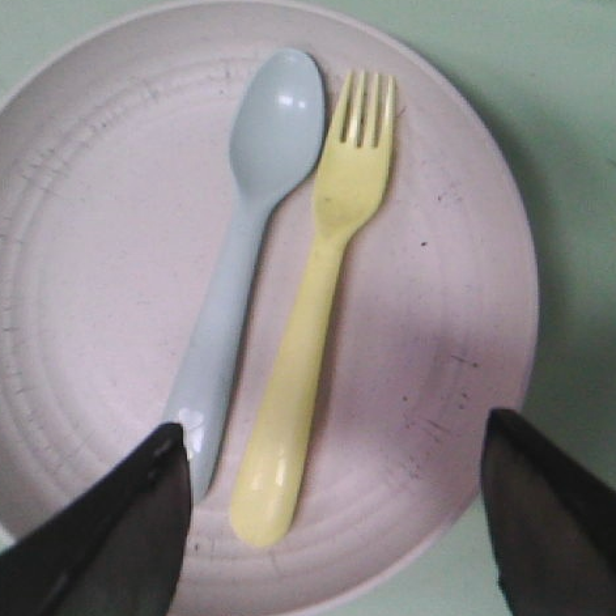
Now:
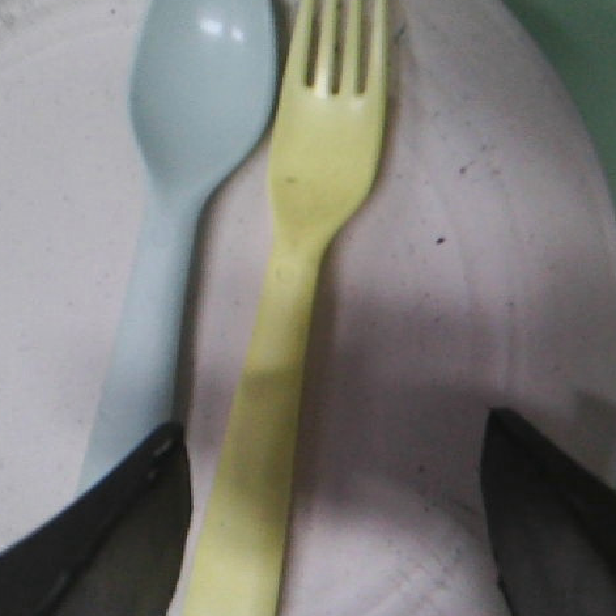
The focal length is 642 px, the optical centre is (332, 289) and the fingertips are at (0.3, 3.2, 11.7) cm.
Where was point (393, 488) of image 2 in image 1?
[384, 411]
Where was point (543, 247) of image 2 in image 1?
[489, 248]
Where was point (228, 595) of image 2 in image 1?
[267, 477]
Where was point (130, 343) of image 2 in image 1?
[213, 302]
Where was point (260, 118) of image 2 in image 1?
[311, 159]
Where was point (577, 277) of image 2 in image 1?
[509, 268]
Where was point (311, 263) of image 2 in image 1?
[337, 252]
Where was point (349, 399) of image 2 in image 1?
[357, 347]
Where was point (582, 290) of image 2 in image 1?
[512, 278]
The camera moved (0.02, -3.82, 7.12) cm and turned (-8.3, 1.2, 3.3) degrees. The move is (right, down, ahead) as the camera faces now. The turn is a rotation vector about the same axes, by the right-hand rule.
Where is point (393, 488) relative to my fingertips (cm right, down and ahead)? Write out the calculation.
Match in image 1: (384, 411)
Lens distortion: small
Without the rotation = (384, 411) rotated by (8.3, -1.2, -3.3) degrees = (374, 314)
Parallax in y = 314 - 488 = -174 px
Pixels from centre = 314 - 289 = 25 px
Depth = (focal length * move down - pixels from centre * move ahead) / parallax = (642 * (-3.82) - 25 * 7.12) / (-174) = (-2452.44 - 178) / (-174) = -2630.44 / (-174) = 15.1 cm
Right of the camera = (x - centre x) * depth / focal length = (393 - 332) * 15.1 / 642 = 1.4 cm
Down from the camera = (y - centre y) * depth / focal length = (488 - 289) * 15.1 / 642 = 4.7 cm
From the fingertips = (right, down, depth) - fingertips = (1.4, 4.7, 15.1) - (0.3, 3.2, 11.7) = (1.1, 1.5, 3.4) cm
Is that point where the fingertips would close? no
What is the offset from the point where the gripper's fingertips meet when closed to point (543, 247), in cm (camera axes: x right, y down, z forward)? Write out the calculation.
Match in image 1: (489, 248)
Lens distortion: small
Without the rotation = (489, 248) rotated by (8.3, -1.2, -3.3) degrees = (473, 145)
Parallax in y = 145 - 247 = -102 px
Pixels from centre = 145 - 289 = -144 px
Depth = (focal length * move down - pixels from centre * move ahead) / parallax = (642 * (-3.82) - (-144) * 7.12) / (-102) = (-2452.44 - (-1025.28)) / (-102) = -1427.16 / (-102) = 14.0 cm
Right of the camera = (x - centre x) * depth / focal length = (543 - 332) * 14.0 / 642 = 4.6 cm
Down from the camera = (y - centre y) * depth / focal length = (247 - 289) * 14.0 / 642 = -0.9 cm
From the fingertips = (right, down, depth) - fingertips = (4.6, -0.9, 14.0) - (0.3, 3.2, 11.7) = (4.3, -4.1, 2.3) cm
Is that point where the fingertips would close? no
